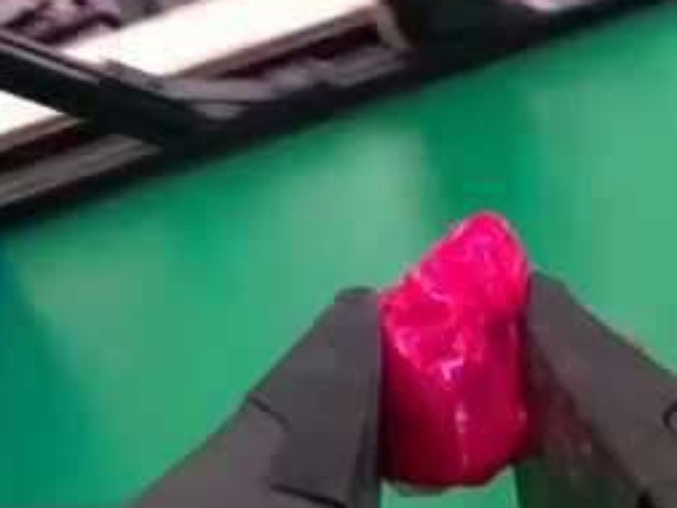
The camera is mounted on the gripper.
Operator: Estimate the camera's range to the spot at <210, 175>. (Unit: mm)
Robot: Around 416 mm
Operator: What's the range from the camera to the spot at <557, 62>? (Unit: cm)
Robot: Around 40.3 cm
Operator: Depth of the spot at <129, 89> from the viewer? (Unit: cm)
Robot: Around 38.6 cm
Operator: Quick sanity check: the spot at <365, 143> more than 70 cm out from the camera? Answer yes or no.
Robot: No
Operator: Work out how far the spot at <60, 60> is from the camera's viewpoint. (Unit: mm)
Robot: Around 382 mm
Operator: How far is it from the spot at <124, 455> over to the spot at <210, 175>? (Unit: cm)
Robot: Around 15.4 cm
